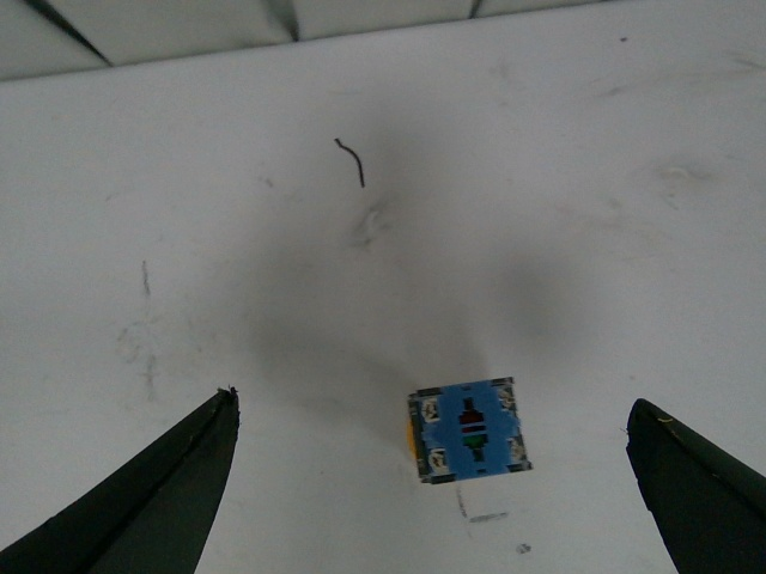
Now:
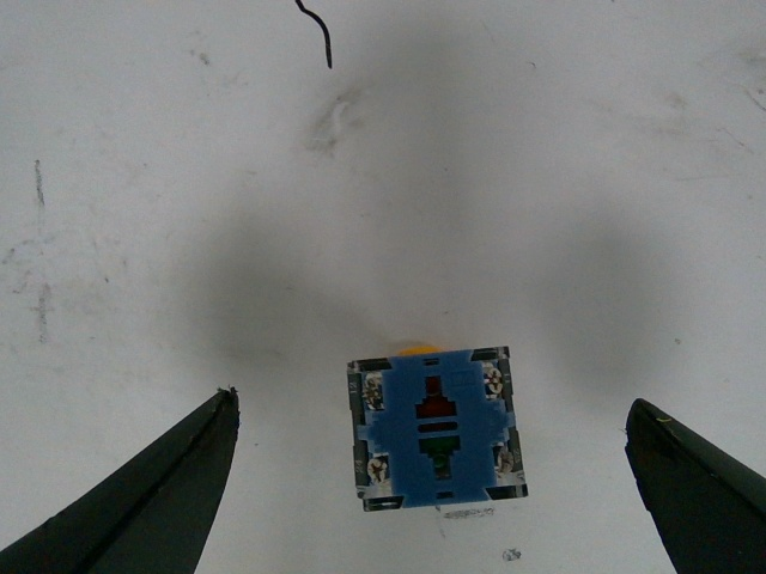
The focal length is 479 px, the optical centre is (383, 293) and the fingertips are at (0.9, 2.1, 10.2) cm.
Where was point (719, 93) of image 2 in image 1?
[644, 198]
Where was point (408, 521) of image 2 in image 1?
[443, 527]
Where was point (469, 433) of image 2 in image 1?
[493, 432]
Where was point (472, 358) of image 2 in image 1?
[491, 385]
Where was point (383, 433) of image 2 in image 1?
[440, 434]
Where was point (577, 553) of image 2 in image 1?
[573, 543]
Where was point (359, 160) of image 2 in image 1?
[389, 253]
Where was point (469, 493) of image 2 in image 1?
[496, 469]
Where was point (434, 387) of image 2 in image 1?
[469, 404]
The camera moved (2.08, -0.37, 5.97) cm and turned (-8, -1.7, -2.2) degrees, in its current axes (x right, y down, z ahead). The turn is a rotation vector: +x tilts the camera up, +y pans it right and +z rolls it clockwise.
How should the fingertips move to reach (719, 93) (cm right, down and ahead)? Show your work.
In image 1: (644, 198)
Lens distortion: small
With the camera's turn undone = (644, 198) rotated by (8, 1.7, 2.2) degrees = (678, 135)
Parallax in y = 135 - 93 = 42 px
Pixels from centre = 135 - 293 = -158 px
Depth = (focal length * move down - pixels from centre * move ahead) / parallax = (479 * (-0.37) - (-158) * 5.97) / 42 = (-177.23 - (-943.26)) / 42 = 766.03 / 42 = 18.2 cm
Right of the camera ≈ 12.9 cm
Down from the camera ≈ -7.7 cm
Offset = (right, down, depth) - fingertips = (12.9, -7.7, 18.2) - (0.9, 2.1, 10.2) = (12.0, -9.8, 8.0) cm
Between the fingers? no
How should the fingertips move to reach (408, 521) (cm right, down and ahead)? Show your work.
In image 1: (443, 527)
Lens distortion: small
With the camera's turn undone = (443, 527) rotated by (8, 1.7, 2.2) degrees = (446, 452)
Parallax in y = 452 - 521 = -69 px
Pixels from centre = 452 - 293 = 159 px
Depth = (focal length * move down - pixels from centre * move ahead) / parallax = (479 * (-0.37) - 159 * 5.97) / (-69) = (-177.23 - 949.23) / (-69) = -1126.46 / (-69) = 16.3 cm
Right of the camera = (x - centre x) * depth / focal length = (408 - 383) * 16.3 / 479 = 0.9 cm
Down from the camera = (y - centre y) * depth / focal length = (521 - 293) * 16.3 / 479 = 7.8 cm
Offset = (right, down, depth) - fingertips = (0.9, 7.8, 16.3) - (0.9, 2.1, 10.2) = (0.0, 5.7, 6.1) cm
Between the fingers? no
